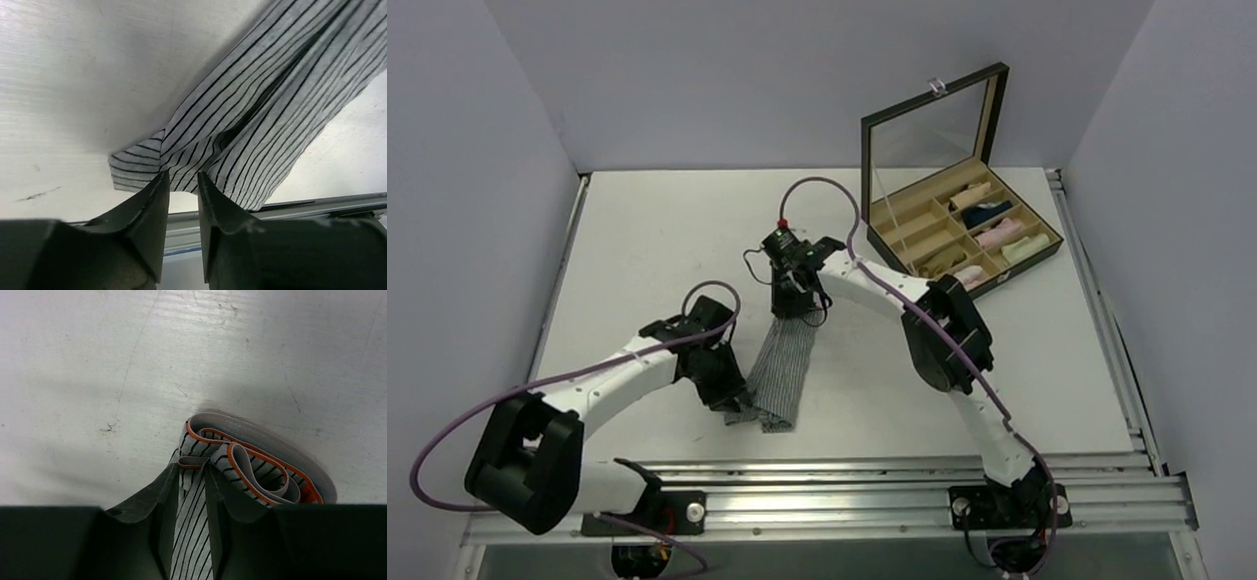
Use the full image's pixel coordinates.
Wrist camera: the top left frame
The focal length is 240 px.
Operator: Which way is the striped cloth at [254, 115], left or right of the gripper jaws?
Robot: right
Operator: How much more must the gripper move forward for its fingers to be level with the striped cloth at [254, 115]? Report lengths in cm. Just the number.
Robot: 3.2
